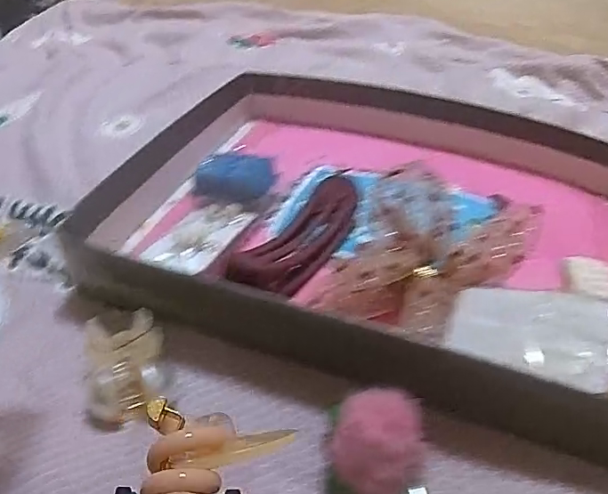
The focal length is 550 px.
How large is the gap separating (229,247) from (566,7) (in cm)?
106.4

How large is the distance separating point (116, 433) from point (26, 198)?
210 millimetres

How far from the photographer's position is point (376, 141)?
15.39 inches

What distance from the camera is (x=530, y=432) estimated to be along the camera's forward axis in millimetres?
197

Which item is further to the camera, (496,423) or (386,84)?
(386,84)

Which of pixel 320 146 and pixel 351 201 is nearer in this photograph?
pixel 351 201

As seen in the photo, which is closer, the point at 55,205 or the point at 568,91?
the point at 55,205

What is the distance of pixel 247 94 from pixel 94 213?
184mm

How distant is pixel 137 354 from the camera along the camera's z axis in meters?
0.21

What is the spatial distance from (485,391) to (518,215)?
98 millimetres

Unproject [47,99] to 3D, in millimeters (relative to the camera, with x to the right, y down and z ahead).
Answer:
(-237, -155, 479)

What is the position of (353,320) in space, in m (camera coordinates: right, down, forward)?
(0.019, 0.027, 0.201)

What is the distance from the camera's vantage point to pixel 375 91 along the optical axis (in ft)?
1.27

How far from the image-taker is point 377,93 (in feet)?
1.27

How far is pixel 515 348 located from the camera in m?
0.20

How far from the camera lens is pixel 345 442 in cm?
17.7

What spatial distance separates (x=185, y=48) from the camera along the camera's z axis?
1.770 ft

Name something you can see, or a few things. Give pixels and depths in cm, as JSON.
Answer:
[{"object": "box", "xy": [360, 357], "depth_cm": 21.2}, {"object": "pink pom-pom clip", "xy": [369, 458], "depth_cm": 17.1}]
